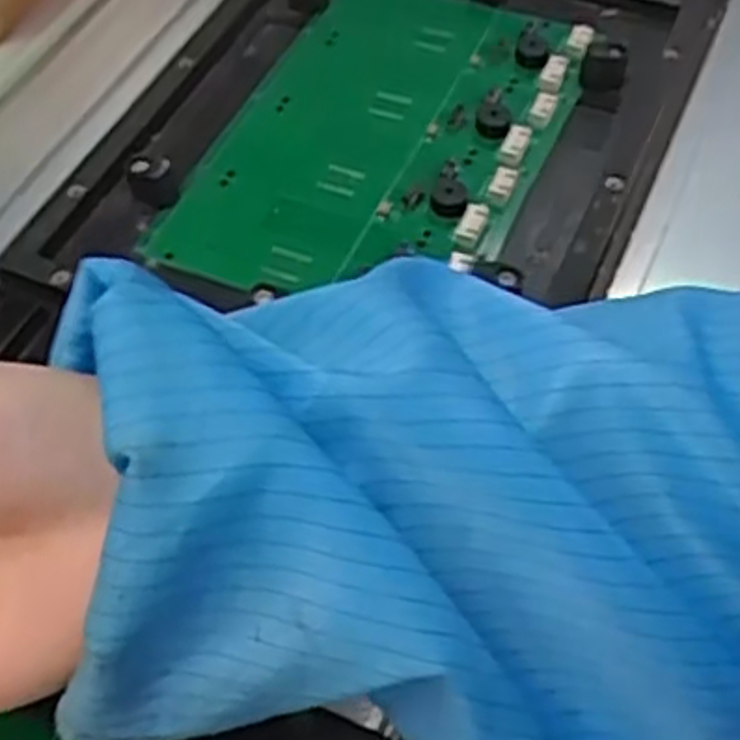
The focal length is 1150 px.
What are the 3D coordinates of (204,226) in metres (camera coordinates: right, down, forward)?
(-0.060, -0.052, 0.412)

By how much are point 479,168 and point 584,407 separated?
0.611 ft

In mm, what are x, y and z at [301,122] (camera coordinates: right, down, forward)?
(-27, -96, 443)

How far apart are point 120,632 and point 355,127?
26.6 cm

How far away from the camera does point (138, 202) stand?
1.379ft

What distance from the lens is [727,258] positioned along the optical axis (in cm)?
64.2

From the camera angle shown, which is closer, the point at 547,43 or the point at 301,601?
the point at 301,601

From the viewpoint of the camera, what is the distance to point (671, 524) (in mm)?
274

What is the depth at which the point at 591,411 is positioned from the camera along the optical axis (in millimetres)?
267

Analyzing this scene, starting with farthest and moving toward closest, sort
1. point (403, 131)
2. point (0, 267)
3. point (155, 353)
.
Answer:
point (403, 131), point (0, 267), point (155, 353)

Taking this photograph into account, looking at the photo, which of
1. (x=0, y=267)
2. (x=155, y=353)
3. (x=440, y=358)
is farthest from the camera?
(x=0, y=267)

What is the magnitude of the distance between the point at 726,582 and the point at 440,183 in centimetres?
19.3

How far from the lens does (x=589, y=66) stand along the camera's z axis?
0.468m

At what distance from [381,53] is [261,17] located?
6.3 centimetres

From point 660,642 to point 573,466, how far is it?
47 mm

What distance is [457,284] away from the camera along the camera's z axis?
0.942ft

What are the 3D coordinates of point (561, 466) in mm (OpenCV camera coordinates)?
(44, 22, 268)

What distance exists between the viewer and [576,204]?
419mm

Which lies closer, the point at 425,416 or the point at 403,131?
the point at 425,416

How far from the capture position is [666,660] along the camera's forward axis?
0.899ft

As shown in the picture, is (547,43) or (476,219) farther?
(547,43)

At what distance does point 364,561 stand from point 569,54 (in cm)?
30.2

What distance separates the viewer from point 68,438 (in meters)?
0.238
